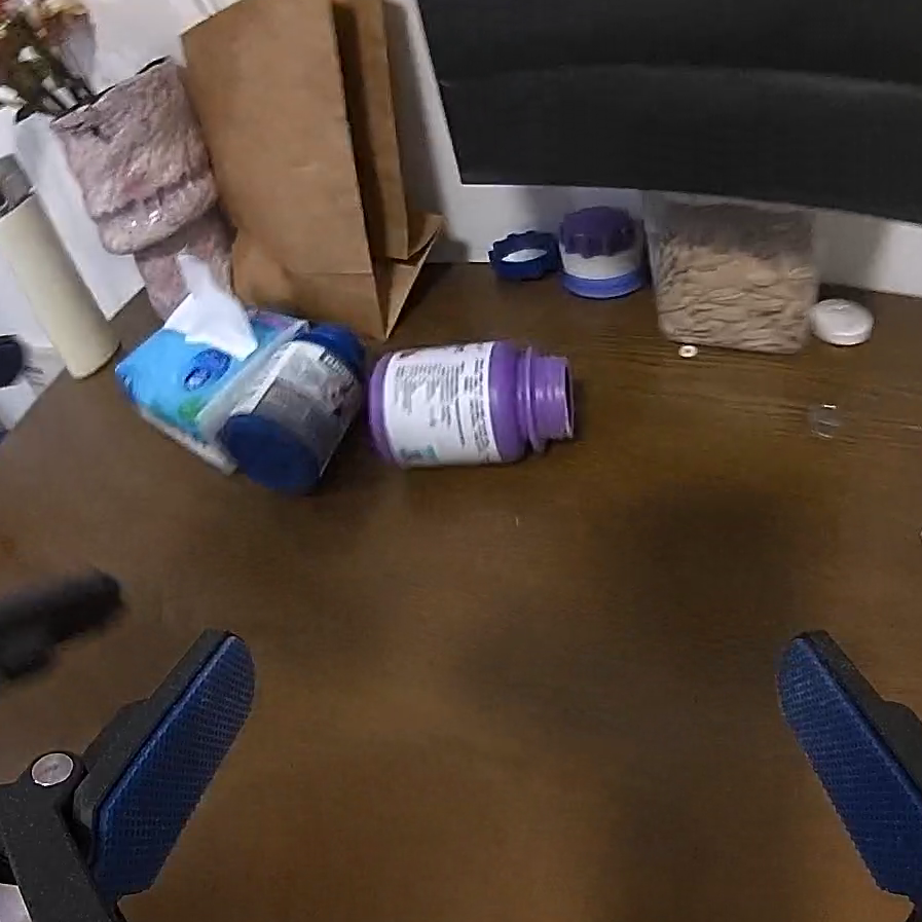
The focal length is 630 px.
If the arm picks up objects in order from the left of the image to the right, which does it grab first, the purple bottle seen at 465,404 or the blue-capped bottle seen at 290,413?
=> The blue-capped bottle
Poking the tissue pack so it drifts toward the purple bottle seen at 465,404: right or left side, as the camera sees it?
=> Left
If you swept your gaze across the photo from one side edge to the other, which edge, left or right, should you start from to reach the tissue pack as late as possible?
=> Right
